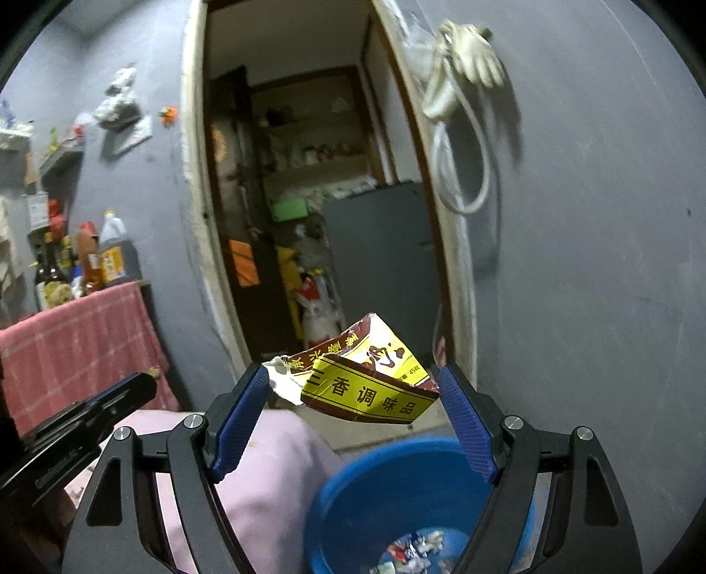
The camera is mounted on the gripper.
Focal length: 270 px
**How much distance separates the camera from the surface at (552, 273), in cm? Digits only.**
49.2

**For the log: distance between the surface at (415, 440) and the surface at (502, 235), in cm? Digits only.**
60.2

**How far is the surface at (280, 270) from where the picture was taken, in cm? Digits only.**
159.8

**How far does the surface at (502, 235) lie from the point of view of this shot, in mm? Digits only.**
673

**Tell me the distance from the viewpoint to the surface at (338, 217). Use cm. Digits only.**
105.3

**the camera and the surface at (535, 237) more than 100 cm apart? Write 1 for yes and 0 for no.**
0

